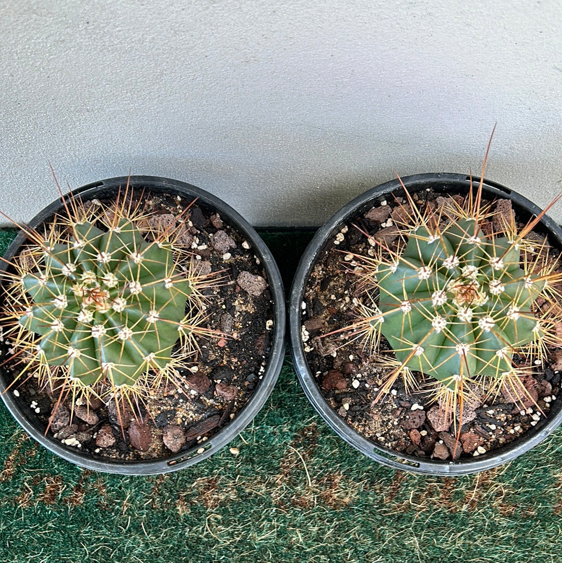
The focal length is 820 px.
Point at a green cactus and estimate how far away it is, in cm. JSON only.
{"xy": [106, 304], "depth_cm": 42.5}
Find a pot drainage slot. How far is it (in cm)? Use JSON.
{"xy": [191, 454], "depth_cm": 50.3}
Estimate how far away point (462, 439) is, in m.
0.520
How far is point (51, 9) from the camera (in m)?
0.406
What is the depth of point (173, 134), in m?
0.499
